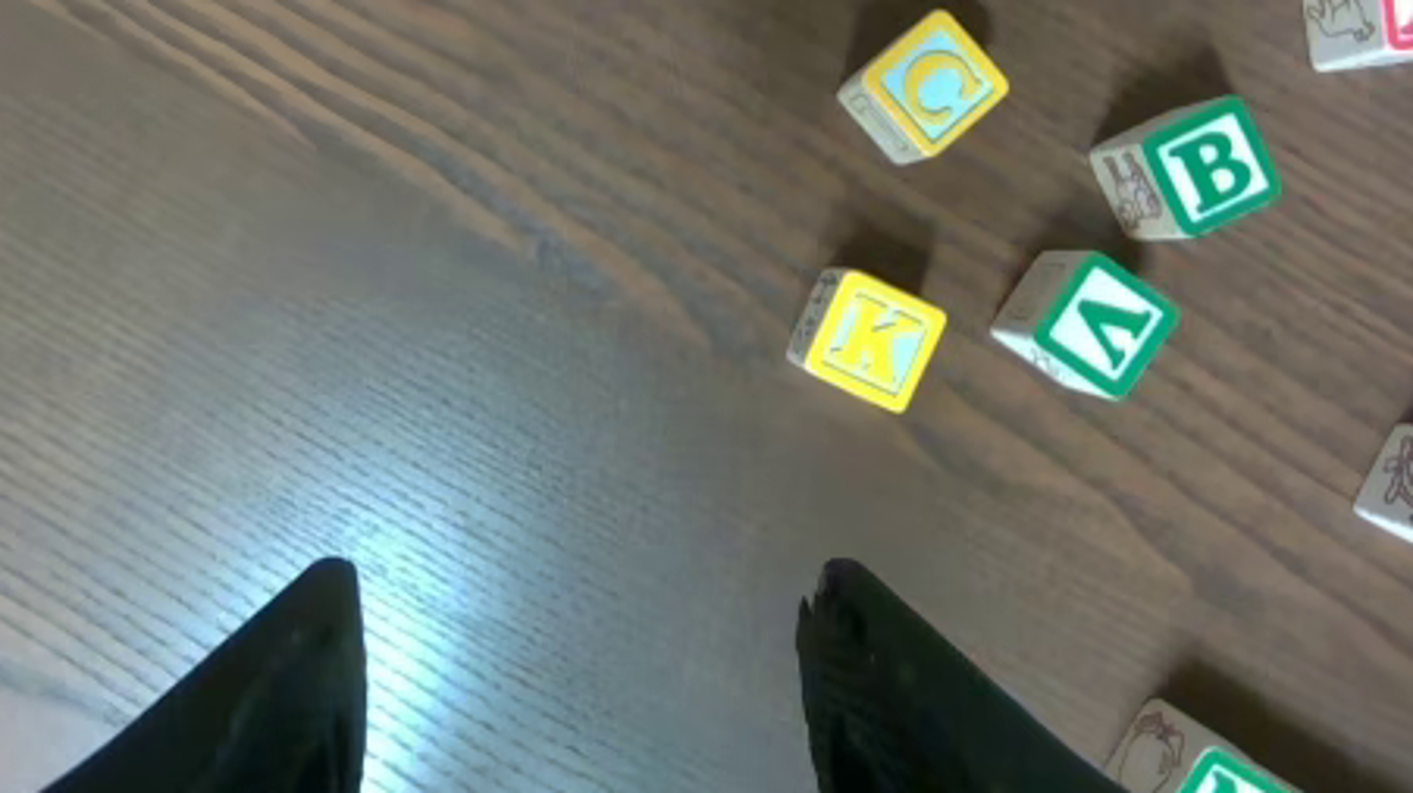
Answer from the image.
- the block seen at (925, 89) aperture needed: 3.6 centimeters.
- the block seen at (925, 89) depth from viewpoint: 27.4 centimeters.
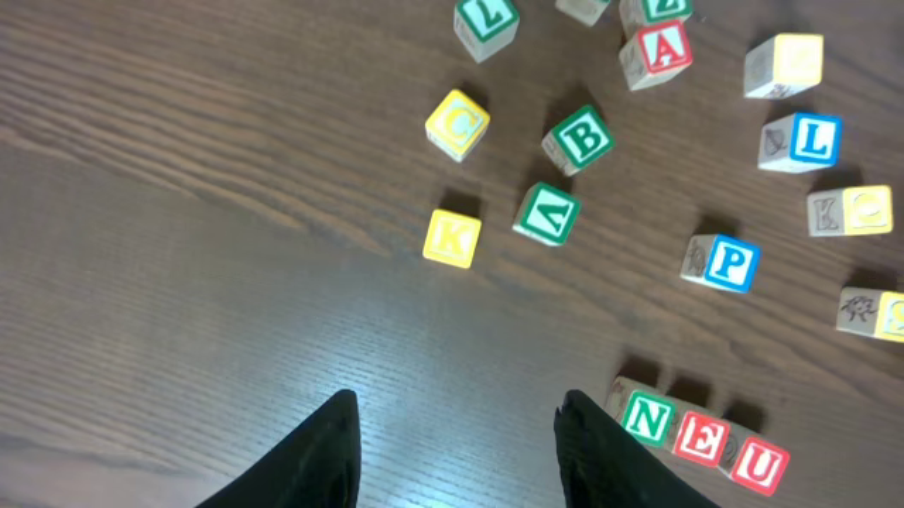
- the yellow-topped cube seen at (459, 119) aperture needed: 3.2 centimeters.
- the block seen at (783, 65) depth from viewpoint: 28.2 centimeters.
